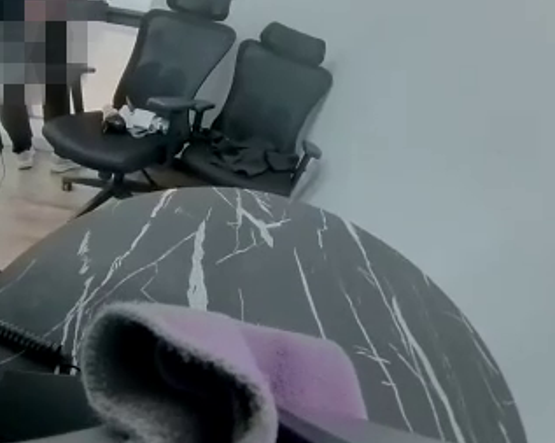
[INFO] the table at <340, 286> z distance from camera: 37.3 centimeters
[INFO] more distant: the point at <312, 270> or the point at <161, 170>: the point at <161, 170>
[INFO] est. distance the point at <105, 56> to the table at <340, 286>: 199.1 centimeters
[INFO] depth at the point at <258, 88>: 137.2 centimeters
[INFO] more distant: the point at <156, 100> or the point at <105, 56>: the point at <105, 56>
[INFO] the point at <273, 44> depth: 132.2 centimeters
